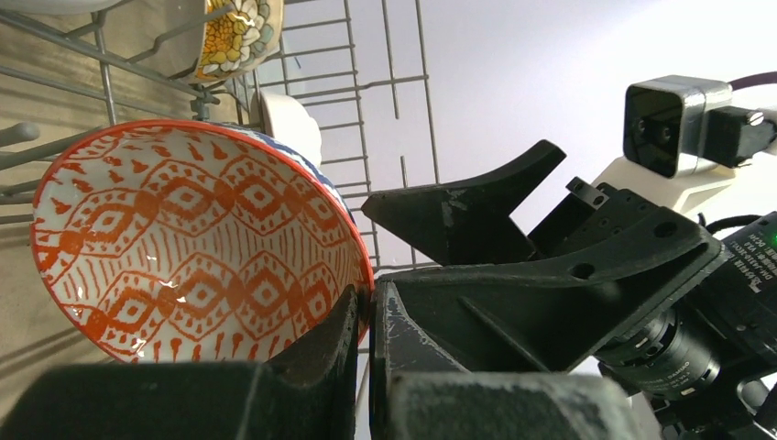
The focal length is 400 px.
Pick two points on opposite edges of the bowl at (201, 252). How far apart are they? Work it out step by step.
Physical size ≈ 12.1 cm
Edge pixels: (31, 241), (361, 241)
Apparent size = 361 - 31 = 330 px
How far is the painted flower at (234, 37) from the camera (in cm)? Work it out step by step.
Physical size ≈ 3.1 cm
Edge pixels: (206, 33), (255, 41)
Apparent size = sqrt((255 - 206)^2 + (41 - 33)^2) = 50 px
Depth = focal length * physical size / apparent size = 400 * 3.1 / 50 = 24.8 cm
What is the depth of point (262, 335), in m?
0.174
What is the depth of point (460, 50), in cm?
66.8
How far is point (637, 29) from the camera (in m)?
0.650
